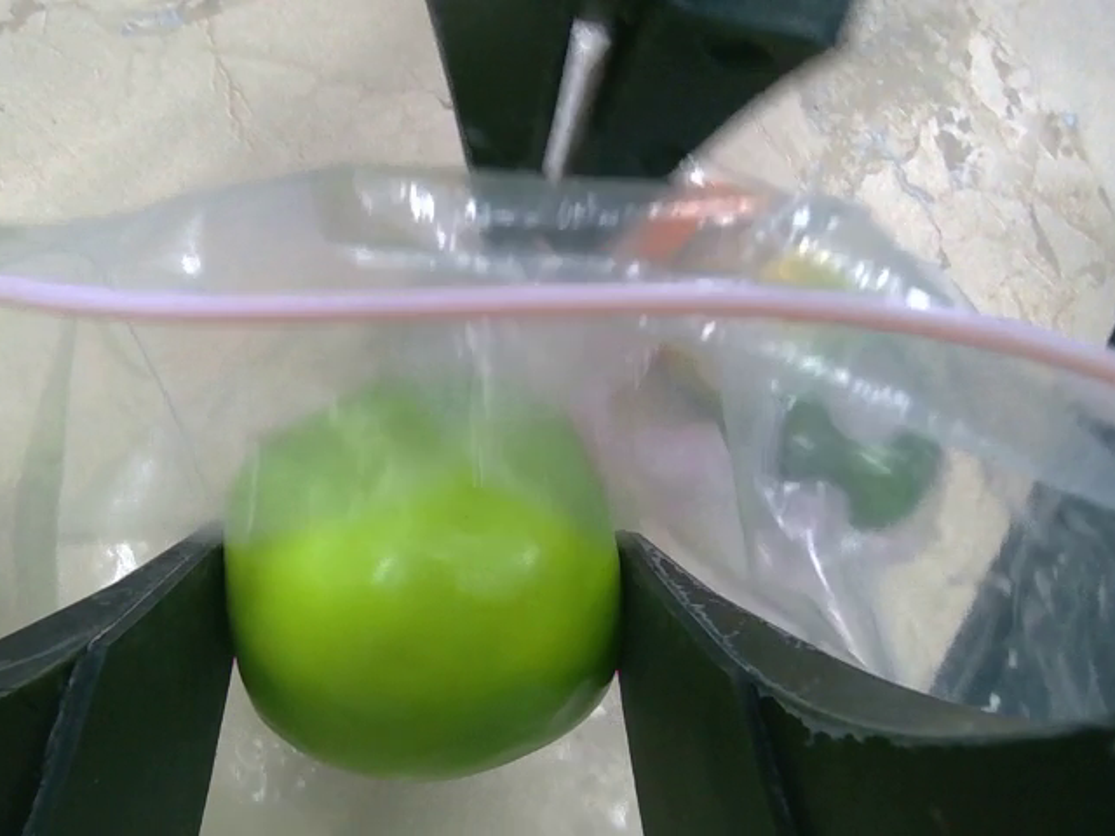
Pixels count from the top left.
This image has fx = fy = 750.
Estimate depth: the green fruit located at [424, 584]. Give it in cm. Around 10.8 cm.
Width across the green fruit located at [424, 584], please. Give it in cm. 6.4 cm, roughly.
